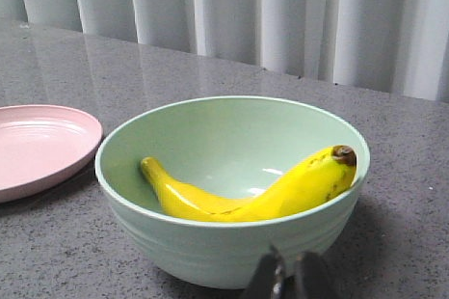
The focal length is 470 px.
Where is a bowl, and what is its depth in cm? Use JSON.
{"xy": [228, 144], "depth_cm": 43.3}
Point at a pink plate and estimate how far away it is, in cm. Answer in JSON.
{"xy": [29, 148], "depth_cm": 52.2}
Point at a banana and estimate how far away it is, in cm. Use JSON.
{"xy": [325, 173], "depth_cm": 29.5}
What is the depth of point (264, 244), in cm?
27.1
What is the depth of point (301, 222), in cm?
27.1
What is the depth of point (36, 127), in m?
0.554
